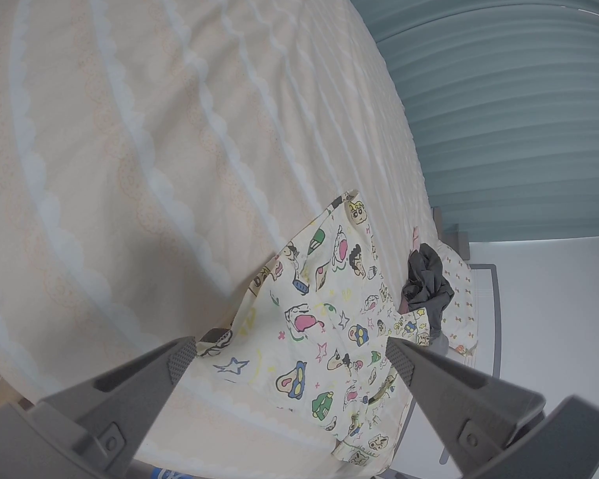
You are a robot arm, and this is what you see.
- How far is the point at (380, 329) from where the picture was taken, in inches? Tell me briefly.
- The estimated depth of the point at (380, 329) from the camera is 15.6 inches.
- Estimate depth: the point at (258, 318). (Unit: inches) Tell me briefly.
- In camera coordinates, the point at (258, 318) has a depth of 5.4 inches.
- Guess how far the point at (391, 110) is from the lens. (Unit: inches) Tell me briefly.
- The point at (391, 110) is at a depth of 27.1 inches.
- From the camera, how far is the point at (176, 368), in inches? Tell me briefly.
- The point at (176, 368) appears at a camera distance of 2.7 inches.
